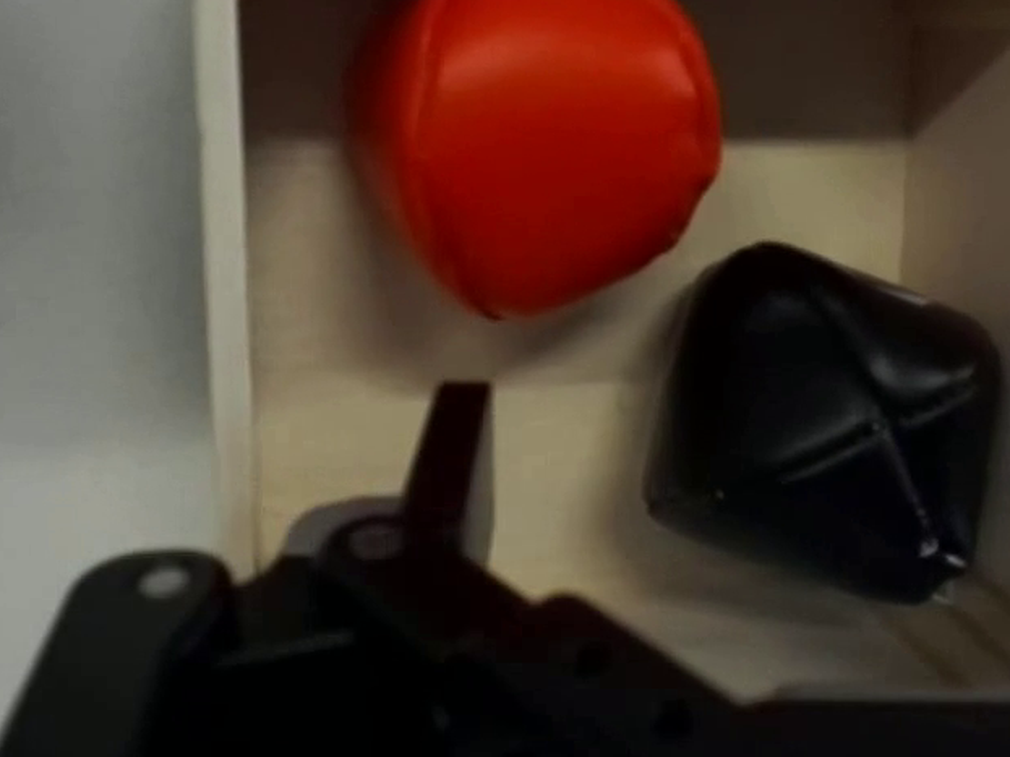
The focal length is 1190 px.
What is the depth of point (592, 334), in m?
0.217
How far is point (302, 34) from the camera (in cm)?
19.3
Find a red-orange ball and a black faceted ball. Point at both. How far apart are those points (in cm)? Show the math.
Red-orange ball: pixel (550, 132), depth ≈ 16.2 cm
Black faceted ball: pixel (832, 449), depth ≈ 18.1 cm
Difference across the image ≈ 6.2 cm
Depth difference = 18.1 - 16.2 = 1.9 cm
Distance = √(difference across the image² + depth difference²) = √(6.2² + 1.9²) = 6.5 cm
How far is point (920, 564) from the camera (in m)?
0.183
